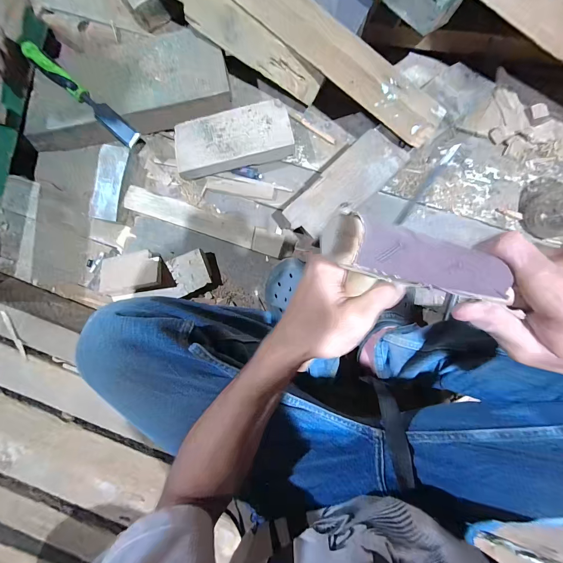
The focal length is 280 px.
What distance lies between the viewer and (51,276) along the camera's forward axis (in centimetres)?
67.4

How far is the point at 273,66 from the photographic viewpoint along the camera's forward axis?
1.821 feet

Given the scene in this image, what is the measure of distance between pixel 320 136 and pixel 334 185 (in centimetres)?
19.4

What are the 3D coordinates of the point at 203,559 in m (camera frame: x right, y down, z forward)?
(-0.062, 0.222, 0.227)

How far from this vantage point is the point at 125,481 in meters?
0.546

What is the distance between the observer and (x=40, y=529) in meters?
0.578

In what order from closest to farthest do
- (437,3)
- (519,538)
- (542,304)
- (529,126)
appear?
(542,304), (437,3), (519,538), (529,126)

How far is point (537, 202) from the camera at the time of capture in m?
0.589

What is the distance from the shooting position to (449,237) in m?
0.628

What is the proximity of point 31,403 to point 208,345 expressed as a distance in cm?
47.7

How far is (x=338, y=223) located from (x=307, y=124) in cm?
27.0

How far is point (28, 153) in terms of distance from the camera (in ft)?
2.103

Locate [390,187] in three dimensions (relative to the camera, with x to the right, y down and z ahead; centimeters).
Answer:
(24.0, -20.8, 62.7)

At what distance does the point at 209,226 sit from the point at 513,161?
2.199 ft

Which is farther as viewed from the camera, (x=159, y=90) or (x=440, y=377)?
(x=159, y=90)

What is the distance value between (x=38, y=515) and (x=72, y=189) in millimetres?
702

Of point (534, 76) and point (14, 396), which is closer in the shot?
point (14, 396)

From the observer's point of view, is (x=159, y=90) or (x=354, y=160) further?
(x=159, y=90)

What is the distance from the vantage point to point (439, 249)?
158mm

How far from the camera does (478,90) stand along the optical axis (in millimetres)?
599

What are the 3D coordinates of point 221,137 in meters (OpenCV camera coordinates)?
(-0.126, -0.300, 0.591)

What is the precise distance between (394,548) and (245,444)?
14.8 centimetres

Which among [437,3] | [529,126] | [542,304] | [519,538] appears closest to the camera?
[542,304]
